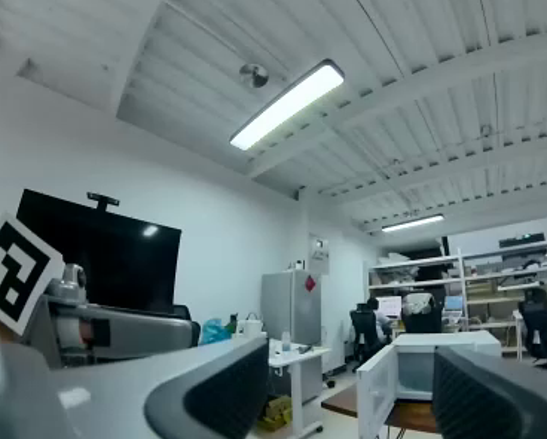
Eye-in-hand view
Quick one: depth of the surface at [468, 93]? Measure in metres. about 1.312 metres
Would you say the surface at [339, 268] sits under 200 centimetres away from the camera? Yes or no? no
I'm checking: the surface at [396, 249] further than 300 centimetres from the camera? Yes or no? yes
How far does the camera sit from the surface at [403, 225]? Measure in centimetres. about 331.2 centimetres
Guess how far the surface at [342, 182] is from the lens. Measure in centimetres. about 304.3 centimetres
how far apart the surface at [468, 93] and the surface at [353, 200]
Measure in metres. about 2.111 metres
